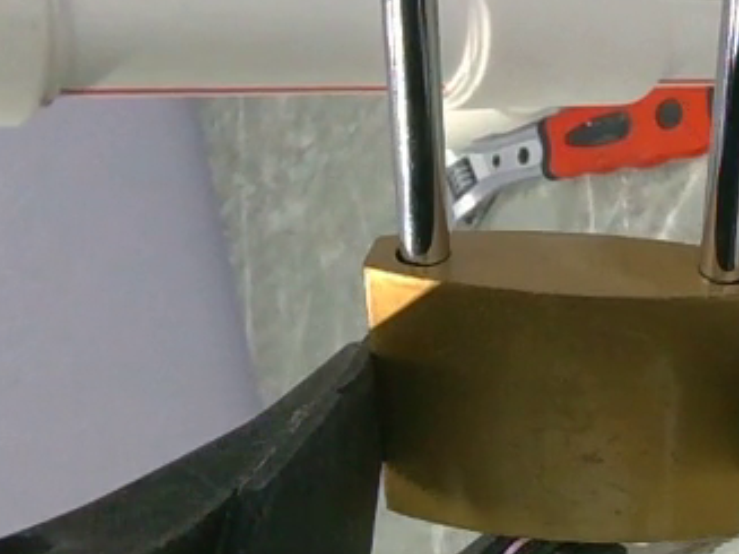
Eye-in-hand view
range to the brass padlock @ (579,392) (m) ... 0.133
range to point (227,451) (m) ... 0.108
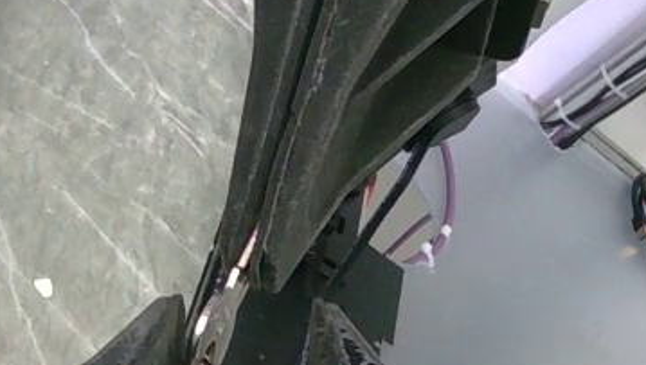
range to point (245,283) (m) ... 0.148
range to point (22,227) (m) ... 0.370
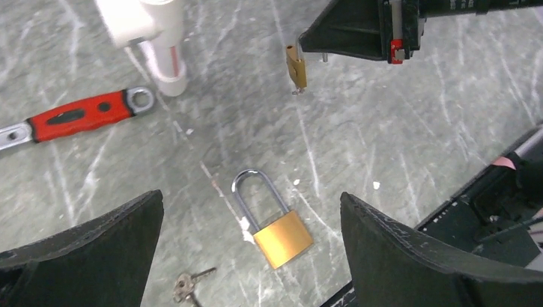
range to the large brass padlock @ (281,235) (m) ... 0.362
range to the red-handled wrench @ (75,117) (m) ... 0.347
